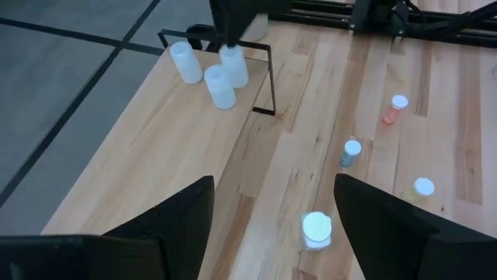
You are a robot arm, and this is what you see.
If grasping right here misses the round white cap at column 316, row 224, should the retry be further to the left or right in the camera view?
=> Right.
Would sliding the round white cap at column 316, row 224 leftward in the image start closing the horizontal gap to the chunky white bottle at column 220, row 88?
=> Yes.
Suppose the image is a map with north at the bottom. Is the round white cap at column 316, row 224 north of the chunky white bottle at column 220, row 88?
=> Yes.
